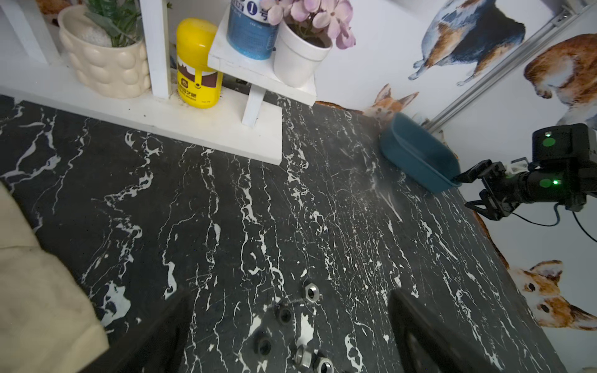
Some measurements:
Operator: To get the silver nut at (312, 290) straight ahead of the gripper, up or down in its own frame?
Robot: down
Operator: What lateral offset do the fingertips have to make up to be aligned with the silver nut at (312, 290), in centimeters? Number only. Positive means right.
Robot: +3.1
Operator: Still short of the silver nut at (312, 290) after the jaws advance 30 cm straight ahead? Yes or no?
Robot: No.
